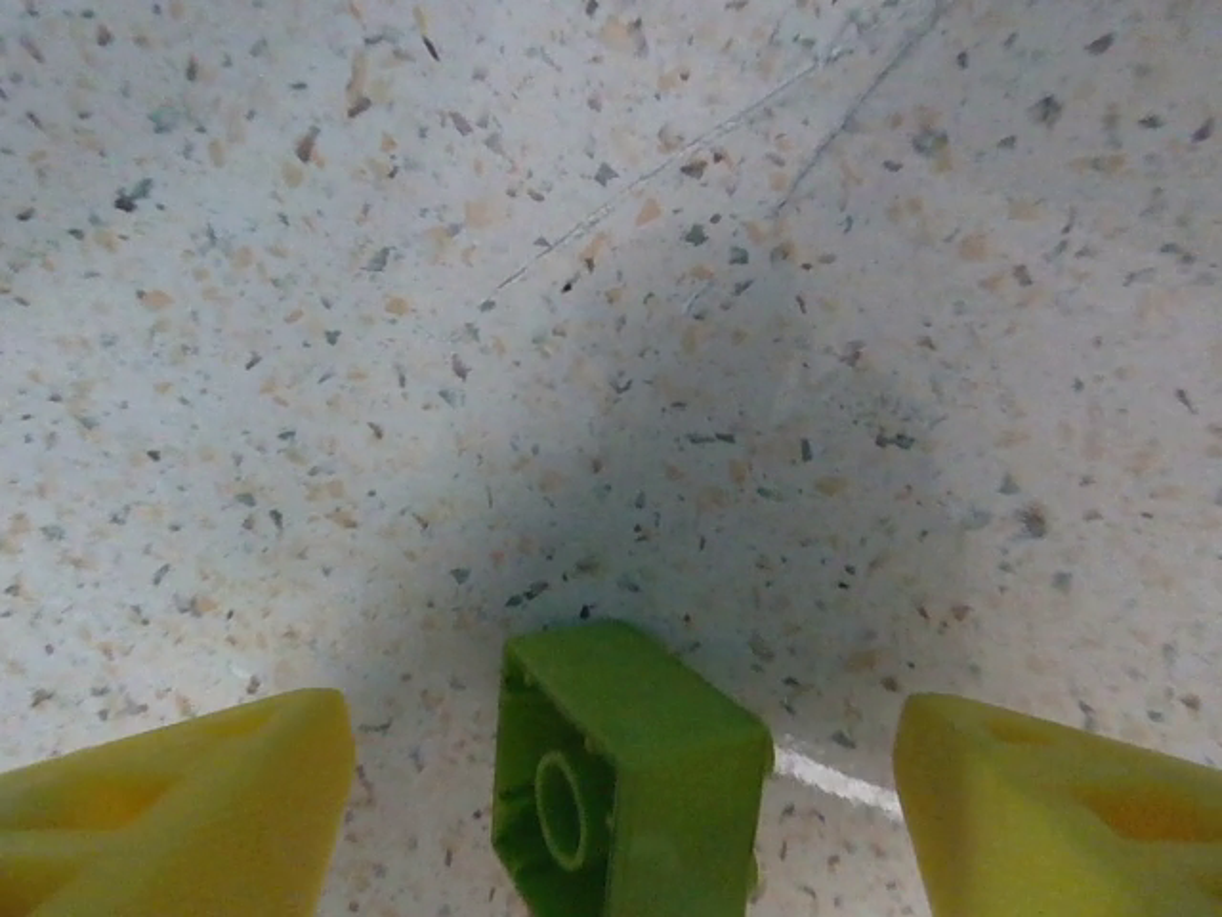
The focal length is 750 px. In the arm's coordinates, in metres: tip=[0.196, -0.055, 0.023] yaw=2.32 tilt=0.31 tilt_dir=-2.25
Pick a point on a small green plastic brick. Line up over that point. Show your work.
Small green plastic brick: pixel (634, 768)
Spot straight below the gripper: (621, 730)
Offset right in the picture ≈ 0.003 m
Offset up in the picture ≈ 0.006 m (measured parallel to the ground, though from here the point appears below the landing spot)
Picture right, in the arm's axes = (cos(yaw), sin(yaw)) = (cos(2.32), sin(2.32)) = (-0.681, 0.732)
Picture up, in the arm's axes = (-sin(yaw), cos(yaw)) = (-0.732, -0.681)
Move = offset right × picture right + offset up × picture up = 0.003 × (-0.681, 0.732) + 0.006 × (-0.732, -0.681) = (-0.006, -0.002) m
New position = tip + move = (0.196, -0.055) + (-0.006, -0.002) = (0.190, -0.057) m
Length of the move = √((-0.006)² + (-0.002)²) = 0.006 m
Already lined up (within 0.02 m)? 0.006 < 0.02, so yes
